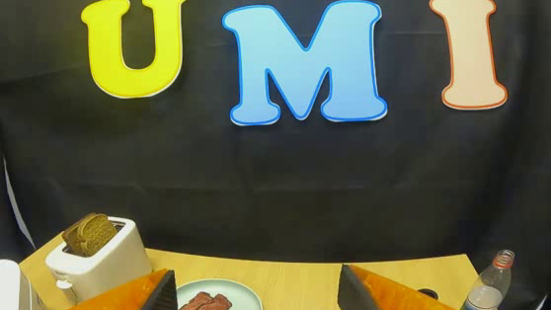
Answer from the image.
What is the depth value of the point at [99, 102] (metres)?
Roughly 0.745 metres
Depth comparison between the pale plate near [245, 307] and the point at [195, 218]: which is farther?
The point at [195, 218]
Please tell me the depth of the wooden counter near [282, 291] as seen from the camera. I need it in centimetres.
Roughly 63.0 centimetres
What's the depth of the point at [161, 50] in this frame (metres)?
Roughly 0.710 metres
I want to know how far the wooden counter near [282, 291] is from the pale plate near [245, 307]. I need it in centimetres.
Roughly 9.5 centimetres
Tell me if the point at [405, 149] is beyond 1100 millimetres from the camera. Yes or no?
No
